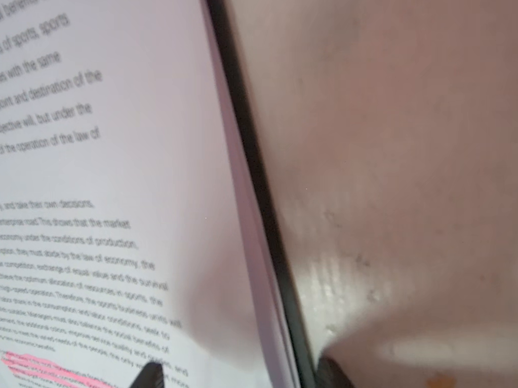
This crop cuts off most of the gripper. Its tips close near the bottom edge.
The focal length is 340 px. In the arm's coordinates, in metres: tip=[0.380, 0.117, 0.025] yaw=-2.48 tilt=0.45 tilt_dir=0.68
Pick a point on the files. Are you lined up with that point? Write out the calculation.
Files: pixel (82, 147)
Where the gripper would land: (245, 357)
Gap right in the picture ≈ -0.046 m
Gap up in the picture ≈ 0.055 m
Picture right, in the arm's axes = (cos(yaw), sin(yaw)) = (cos(-2.48), sin(-2.48)) = (-0.789, -0.614)
Picture up, in the arm's axes = (-sin(yaw), cos(yaw)) = (0.614, -0.789)
Move = gap right · picture right + gap up · picture up = -0.046 · (-0.789, -0.614) + 0.055 · (0.614, -0.789) = (0.070, -0.015) m
Goal = tip + move = (0.380, 0.117) + (0.070, -0.015) = (0.450, 0.102) m
Length of the move = √(0.070² + (-0.015)²) = 0.072 m
Lined up (within 0.02 m)? 0.072 ≥ 0.02, so no
